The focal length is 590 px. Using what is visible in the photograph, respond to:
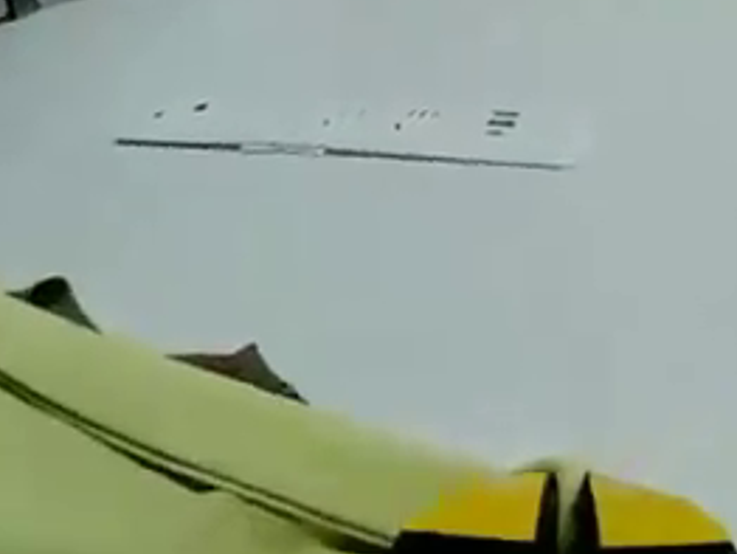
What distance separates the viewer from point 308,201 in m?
0.255

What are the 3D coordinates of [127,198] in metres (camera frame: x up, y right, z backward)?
(0.037, -0.132, -0.301)

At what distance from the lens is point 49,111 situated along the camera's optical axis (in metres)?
0.485

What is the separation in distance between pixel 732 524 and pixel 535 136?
0.628 feet

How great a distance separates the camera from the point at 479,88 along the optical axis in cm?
30.4

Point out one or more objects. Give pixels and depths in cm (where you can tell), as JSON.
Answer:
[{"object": "strip", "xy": [355, 139], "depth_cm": 28.6}, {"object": "garment", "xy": [46, 552]}]

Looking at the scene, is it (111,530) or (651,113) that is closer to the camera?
(111,530)

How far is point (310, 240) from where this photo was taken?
9.08 inches

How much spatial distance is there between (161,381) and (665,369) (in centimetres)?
14.5

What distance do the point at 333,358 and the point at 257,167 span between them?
0.143 m

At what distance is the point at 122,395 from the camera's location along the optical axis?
174 mm

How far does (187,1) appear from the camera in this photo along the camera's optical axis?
0.730 meters

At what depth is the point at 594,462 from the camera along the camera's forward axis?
13.1 cm

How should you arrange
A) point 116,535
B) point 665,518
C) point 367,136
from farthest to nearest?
1. point 367,136
2. point 116,535
3. point 665,518

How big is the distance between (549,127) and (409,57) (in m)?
0.141

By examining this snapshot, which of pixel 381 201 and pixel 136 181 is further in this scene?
pixel 136 181

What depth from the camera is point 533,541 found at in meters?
0.084

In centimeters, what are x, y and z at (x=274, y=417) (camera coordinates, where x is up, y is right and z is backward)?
(-3.7, -2.6, -15.4)
